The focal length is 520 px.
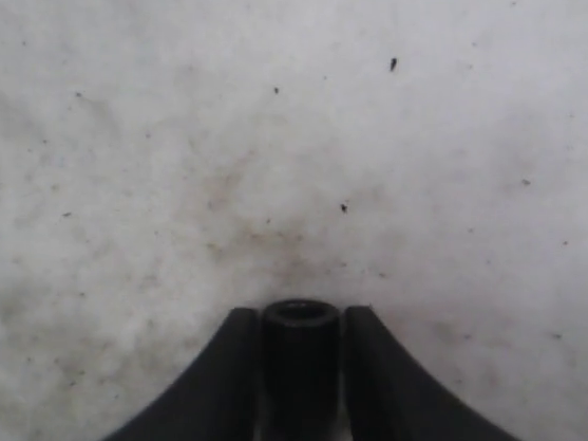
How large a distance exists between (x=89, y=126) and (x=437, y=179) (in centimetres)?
8.2

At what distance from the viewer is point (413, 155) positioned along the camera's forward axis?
12.2 centimetres

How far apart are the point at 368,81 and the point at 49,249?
0.278ft

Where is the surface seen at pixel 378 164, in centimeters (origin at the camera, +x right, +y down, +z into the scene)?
(2.0, -1.3, 12.2)

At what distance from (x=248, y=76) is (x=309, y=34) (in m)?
0.02

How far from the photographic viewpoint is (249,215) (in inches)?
4.86

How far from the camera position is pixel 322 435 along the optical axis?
113 mm

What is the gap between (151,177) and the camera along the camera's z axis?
122 mm

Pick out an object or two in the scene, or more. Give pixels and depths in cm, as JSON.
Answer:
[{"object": "tabletop", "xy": [282, 129], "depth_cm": 12.0}]

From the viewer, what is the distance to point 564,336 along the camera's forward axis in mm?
129

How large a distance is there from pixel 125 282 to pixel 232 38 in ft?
0.21

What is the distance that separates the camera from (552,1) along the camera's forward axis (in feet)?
0.38

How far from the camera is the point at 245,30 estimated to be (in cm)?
11.7

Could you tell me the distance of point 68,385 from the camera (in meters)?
0.13

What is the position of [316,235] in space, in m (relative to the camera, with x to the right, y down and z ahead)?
(0.005, 0.004, 0.124)
